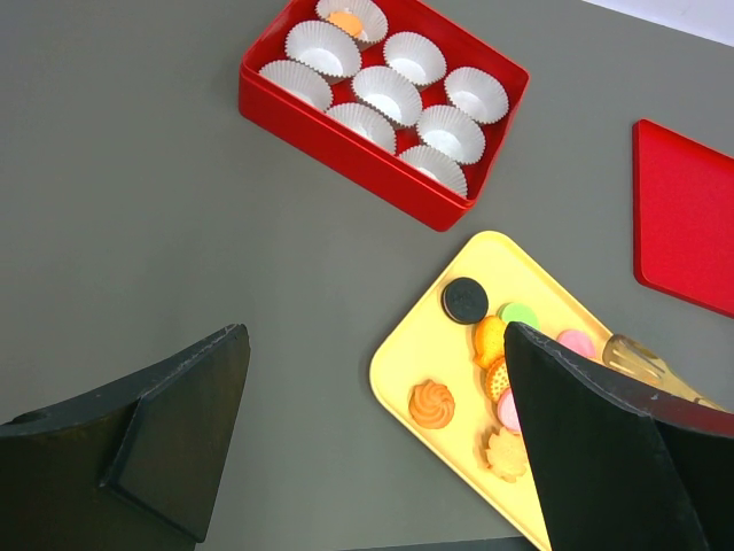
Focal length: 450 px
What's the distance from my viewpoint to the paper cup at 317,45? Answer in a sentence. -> It's about 470 mm away.
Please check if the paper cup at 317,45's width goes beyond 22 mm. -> yep
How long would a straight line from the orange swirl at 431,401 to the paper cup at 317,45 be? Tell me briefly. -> Approximately 377 mm.
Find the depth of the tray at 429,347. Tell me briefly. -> Maybe 414 mm.
